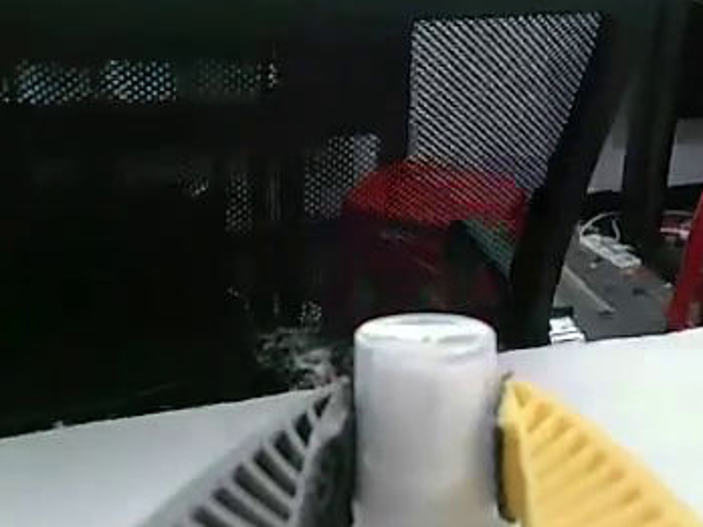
Checking the spot at (176, 447) against the spot at (641, 134), the one with less depth is the spot at (176, 447).
Checking the spot at (493, 140) against the spot at (611, 211), the one with less depth is the spot at (493, 140).
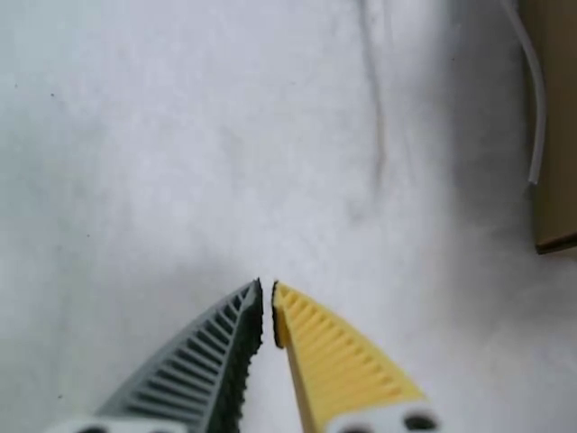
Checking the spot at (326, 334) against the spot at (512, 235), the one with less depth is the spot at (326, 334).
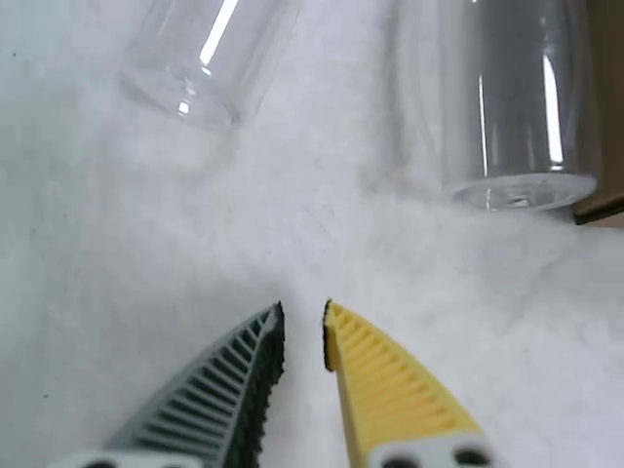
Checking the spot at (410, 403) against the spot at (289, 271), the one with less depth is the spot at (410, 403).
